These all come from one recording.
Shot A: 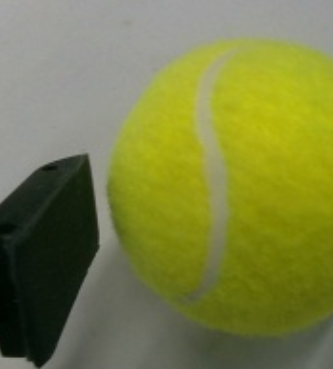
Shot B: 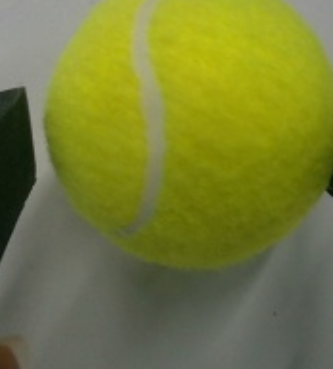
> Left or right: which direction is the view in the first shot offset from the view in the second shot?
left
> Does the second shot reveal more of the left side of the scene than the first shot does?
no
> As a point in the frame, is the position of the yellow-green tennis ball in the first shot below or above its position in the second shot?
below
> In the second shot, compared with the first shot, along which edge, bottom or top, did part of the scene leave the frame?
top
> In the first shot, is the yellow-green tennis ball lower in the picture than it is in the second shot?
yes
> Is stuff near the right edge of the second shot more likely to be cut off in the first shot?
yes
